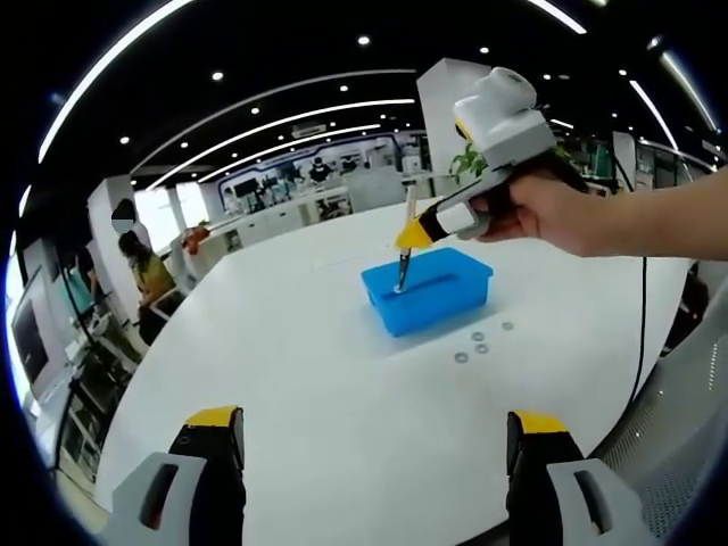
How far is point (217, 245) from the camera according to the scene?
2667mm

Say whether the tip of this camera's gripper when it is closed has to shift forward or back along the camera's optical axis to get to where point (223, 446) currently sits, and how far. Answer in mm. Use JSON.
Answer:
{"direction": "back", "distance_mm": 55}

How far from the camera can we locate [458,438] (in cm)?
17.6

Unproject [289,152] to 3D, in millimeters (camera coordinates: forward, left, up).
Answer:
(4666, 2068, 3326)

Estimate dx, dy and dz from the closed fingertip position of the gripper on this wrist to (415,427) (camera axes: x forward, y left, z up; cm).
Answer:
(8.1, -3.2, -6.4)

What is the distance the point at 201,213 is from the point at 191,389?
254.73 inches

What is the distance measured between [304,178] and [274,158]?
95.4 centimetres

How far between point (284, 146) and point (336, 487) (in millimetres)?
6118

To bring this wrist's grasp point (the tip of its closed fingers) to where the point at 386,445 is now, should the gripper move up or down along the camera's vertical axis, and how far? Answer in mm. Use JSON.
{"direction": "down", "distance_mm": 77}

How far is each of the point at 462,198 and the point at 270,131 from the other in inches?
229.17

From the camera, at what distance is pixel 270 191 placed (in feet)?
15.790

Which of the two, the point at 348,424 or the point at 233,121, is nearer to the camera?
the point at 348,424

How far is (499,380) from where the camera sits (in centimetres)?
21.7

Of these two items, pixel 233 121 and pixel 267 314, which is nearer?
pixel 267 314

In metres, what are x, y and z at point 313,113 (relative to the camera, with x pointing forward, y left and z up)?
(3.463, 1.209, 3.420)

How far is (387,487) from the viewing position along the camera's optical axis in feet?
0.489

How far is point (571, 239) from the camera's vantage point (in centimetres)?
13.8

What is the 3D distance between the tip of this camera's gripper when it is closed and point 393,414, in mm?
114

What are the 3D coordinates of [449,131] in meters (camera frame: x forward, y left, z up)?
(2.711, -1.022, 2.302)

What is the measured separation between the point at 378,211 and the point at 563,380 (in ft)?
3.249

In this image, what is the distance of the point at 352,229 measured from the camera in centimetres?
82.7

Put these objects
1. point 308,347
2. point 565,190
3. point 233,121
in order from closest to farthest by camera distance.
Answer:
point 565,190, point 308,347, point 233,121

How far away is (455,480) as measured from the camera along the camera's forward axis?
0.142 m

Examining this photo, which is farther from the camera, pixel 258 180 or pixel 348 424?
pixel 258 180

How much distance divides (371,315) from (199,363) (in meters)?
0.318

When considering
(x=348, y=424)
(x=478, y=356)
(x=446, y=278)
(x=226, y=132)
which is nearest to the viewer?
(x=348, y=424)

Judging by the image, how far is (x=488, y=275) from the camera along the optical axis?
30.7cm
